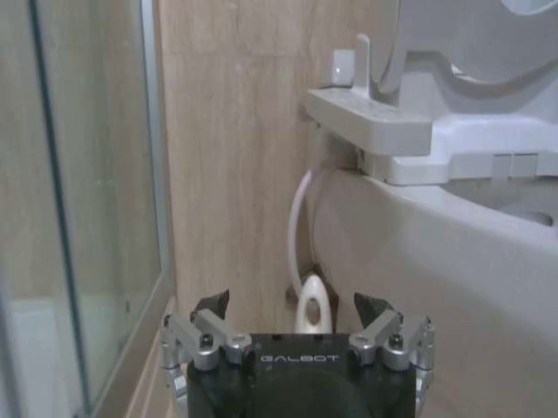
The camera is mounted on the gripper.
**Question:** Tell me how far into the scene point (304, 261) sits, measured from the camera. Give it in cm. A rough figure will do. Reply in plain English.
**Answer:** From the lens, point (304, 261) is about 75 cm away.

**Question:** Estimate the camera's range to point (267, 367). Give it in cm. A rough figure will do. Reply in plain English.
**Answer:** Relative to the camera, point (267, 367) sits at a depth of 13 cm.

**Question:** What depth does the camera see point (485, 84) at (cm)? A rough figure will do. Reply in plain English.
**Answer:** The distance from the camera to point (485, 84) is 45 cm.

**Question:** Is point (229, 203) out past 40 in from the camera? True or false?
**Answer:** False.

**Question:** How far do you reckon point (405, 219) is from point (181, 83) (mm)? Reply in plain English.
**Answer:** The actual distance between point (405, 219) and point (181, 83) is close to 578 mm.

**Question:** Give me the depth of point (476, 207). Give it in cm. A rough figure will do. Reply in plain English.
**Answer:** The distance from the camera to point (476, 207) is 31 cm.

